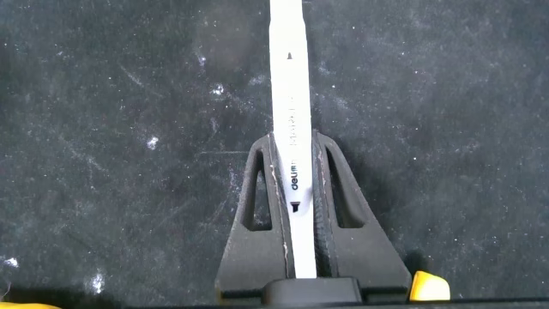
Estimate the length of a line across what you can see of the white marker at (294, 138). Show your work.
Real size ~ 1.4 cm
Edge pixels: (275, 139), (311, 138)
Size in pixels = sqrt((311 - 275)**2 + (139 - 138)**2) = 36 px
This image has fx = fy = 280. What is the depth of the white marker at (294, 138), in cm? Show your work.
Distance from the camera = focal length * real size / size in pixels = 280 * 1.4 / 36 = 10.9 cm
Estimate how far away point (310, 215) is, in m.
0.106
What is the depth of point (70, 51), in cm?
12.5
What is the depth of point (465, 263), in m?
0.124
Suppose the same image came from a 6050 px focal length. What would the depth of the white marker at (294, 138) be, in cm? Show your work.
Distance from the camera = focal length * real size / size in pixels = 6050 * 1.4 / 36 = 235.3 cm
